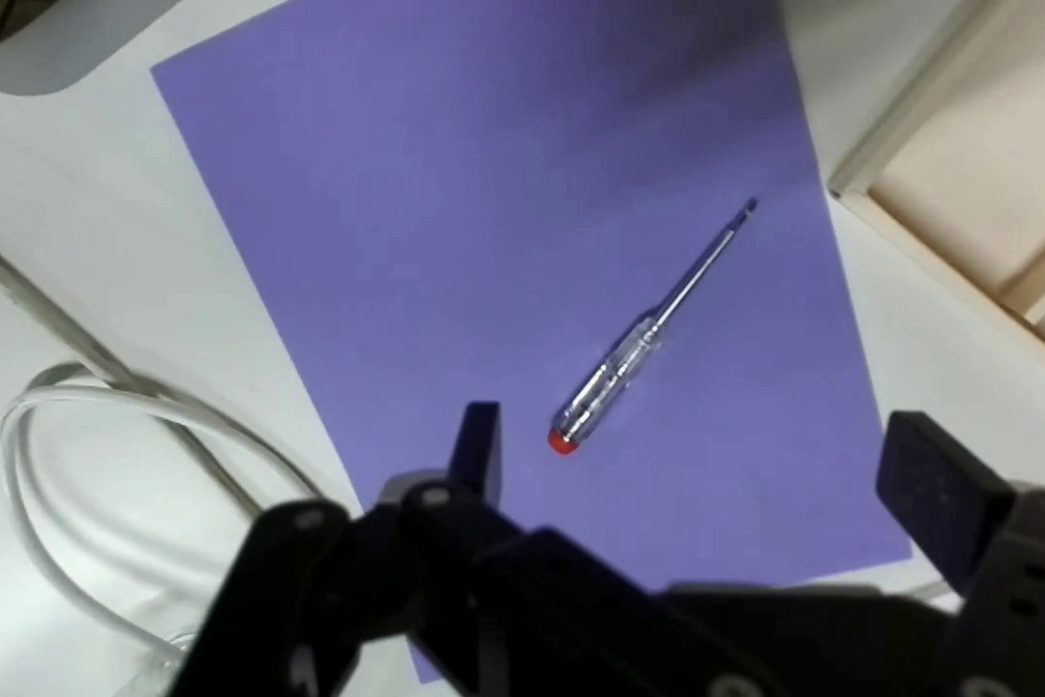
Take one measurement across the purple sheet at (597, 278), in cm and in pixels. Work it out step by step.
Actual size ≈ 25.9 cm
Opposite edges: (290, 354), (829, 222)
Size in the image = √((829 - 290)² + (354 - 222)²) = 555 px
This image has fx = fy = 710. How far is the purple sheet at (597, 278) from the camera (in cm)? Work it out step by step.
Depth = focal length × actual size / size in the image = 710 × 25.9 / 555 = 33.1 cm
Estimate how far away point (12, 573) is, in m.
0.428
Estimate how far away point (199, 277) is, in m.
0.345
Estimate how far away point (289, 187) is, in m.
0.323
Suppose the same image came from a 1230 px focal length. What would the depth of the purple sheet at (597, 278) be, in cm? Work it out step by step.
Depth = focal length × actual size / size in the image = 1230 × 25.9 / 555 = 57.4 cm
